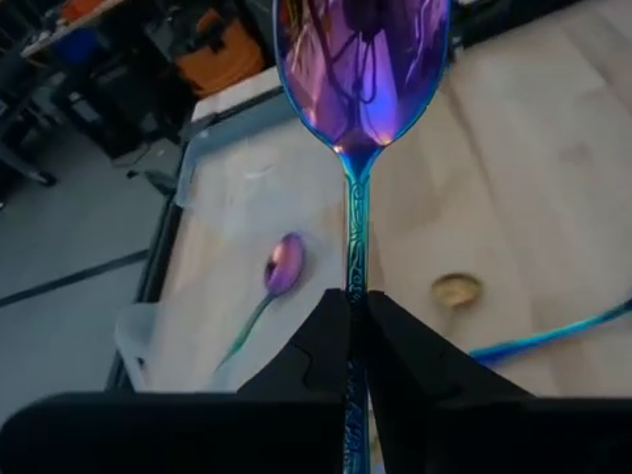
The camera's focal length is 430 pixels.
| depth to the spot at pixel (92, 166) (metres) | 3.111 |
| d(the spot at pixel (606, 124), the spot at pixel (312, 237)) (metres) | 0.304 |
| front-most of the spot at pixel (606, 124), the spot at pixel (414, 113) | spot at pixel (414, 113) |
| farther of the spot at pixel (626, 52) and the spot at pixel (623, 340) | spot at pixel (626, 52) |
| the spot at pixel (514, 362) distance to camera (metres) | 0.301 |
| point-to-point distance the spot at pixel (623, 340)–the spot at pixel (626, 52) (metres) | 0.325 |
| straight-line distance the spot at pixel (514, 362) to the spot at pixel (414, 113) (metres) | 0.258 |
